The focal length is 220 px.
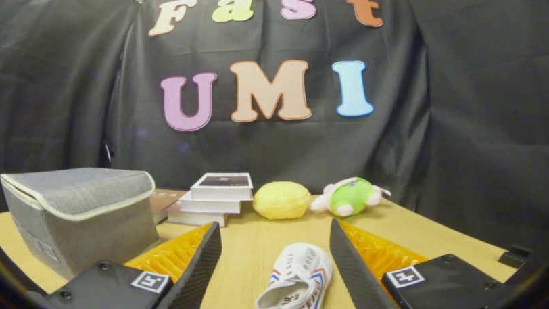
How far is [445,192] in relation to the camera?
2.809ft

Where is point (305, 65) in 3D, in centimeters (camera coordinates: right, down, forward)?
(15.9, -52.8, 105.4)

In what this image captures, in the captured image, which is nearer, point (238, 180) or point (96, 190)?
point (96, 190)

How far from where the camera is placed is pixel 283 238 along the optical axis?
0.517 metres

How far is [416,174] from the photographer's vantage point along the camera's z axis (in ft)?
3.292

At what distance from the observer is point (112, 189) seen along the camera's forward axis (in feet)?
1.002

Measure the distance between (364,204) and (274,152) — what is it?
1.966 ft

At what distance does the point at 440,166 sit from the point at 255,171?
3.171ft

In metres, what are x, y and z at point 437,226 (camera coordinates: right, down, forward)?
(0.435, 0.235, 0.448)

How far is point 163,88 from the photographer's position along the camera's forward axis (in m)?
1.092

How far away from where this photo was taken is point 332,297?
0.265m

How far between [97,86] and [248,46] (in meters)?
0.904

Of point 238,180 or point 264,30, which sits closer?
point 238,180

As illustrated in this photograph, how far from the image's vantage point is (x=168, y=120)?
1.105 meters

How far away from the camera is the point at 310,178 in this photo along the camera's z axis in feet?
3.533

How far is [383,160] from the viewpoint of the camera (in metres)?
1.034

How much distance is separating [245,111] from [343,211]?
75.2 centimetres

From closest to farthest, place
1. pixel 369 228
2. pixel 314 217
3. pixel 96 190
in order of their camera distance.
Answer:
1. pixel 96 190
2. pixel 369 228
3. pixel 314 217

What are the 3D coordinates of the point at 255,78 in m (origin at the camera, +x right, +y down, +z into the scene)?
(-0.098, -0.449, 1.075)

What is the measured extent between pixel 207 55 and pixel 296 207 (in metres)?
1.015

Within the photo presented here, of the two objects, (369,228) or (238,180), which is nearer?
(369,228)

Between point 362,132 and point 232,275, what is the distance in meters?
0.937

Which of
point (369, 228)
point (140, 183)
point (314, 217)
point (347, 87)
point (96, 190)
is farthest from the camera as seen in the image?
point (347, 87)
